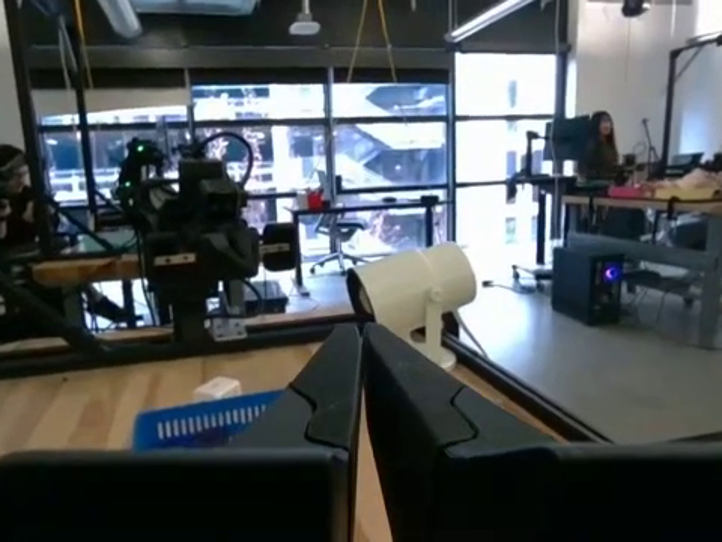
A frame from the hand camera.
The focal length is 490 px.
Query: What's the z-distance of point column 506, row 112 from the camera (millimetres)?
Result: Depth: 4625 mm.
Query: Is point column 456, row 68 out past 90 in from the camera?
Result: yes
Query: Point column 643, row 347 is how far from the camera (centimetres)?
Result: Roughly 288.4 cm from the viewpoint.
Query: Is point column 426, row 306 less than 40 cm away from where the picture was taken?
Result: no
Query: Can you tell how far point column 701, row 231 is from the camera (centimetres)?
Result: Close to 294.9 cm.
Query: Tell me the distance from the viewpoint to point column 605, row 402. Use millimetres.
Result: 2262 mm.
